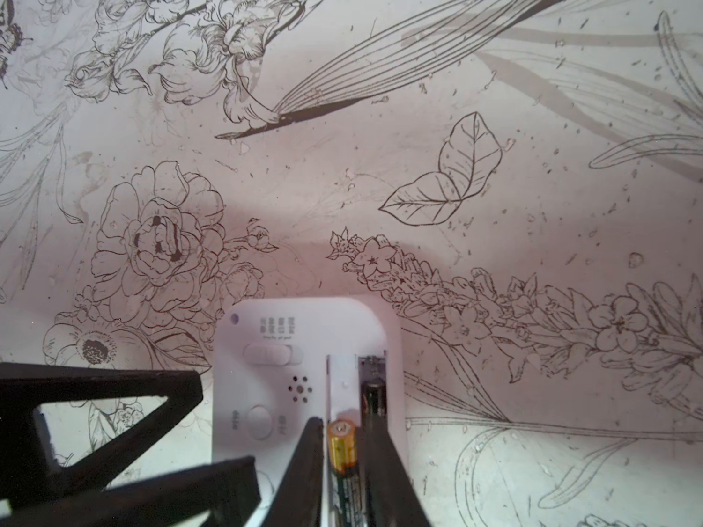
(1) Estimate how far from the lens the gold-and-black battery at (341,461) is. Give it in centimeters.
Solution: 11.6 cm.
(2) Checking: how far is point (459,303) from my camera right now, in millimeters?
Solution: Point (459,303) sits about 155 mm away.
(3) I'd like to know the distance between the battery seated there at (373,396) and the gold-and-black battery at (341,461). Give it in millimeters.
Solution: Best guess: 24 mm.
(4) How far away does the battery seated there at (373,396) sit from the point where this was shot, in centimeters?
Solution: The depth is 11.8 cm.
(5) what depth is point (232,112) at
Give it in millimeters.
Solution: Roughly 199 mm.
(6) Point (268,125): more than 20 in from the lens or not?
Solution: no
